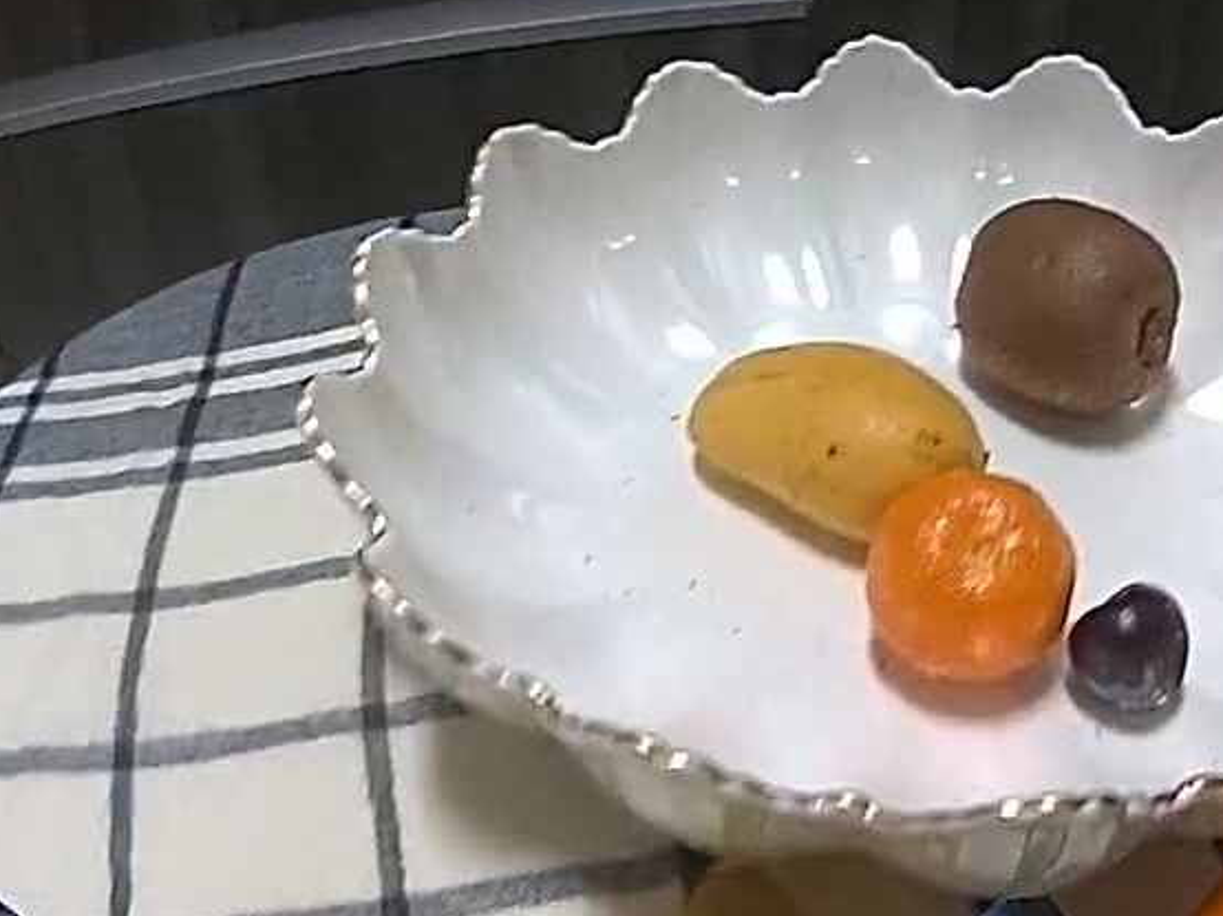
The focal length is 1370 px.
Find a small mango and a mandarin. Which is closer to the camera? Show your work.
Small mango: at (835, 444), depth ≈ 30.8 cm
Mandarin: at (972, 577), depth ≈ 27.0 cm
Depths: 27.0 < 30.8
Answer: mandarin
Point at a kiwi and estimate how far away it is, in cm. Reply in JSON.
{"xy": [1071, 305], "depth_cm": 32.3}
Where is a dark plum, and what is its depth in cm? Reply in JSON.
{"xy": [1126, 647], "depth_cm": 26.4}
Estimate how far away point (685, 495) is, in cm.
35.0
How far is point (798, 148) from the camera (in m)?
0.399
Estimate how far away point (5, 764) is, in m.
0.321
